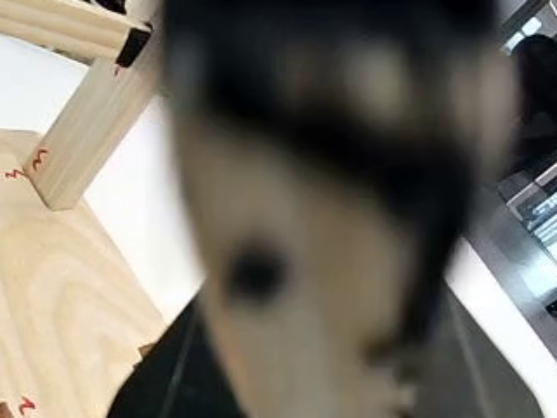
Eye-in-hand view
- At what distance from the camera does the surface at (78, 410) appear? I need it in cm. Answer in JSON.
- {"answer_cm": 25.0}
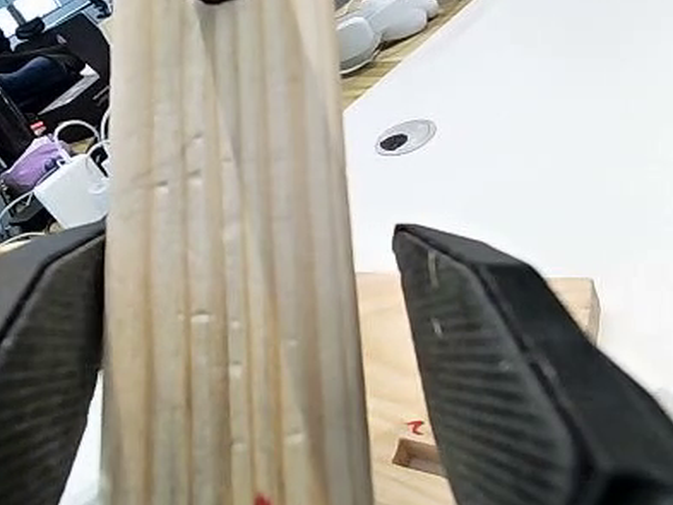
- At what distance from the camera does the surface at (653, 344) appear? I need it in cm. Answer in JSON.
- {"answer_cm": 28.3}
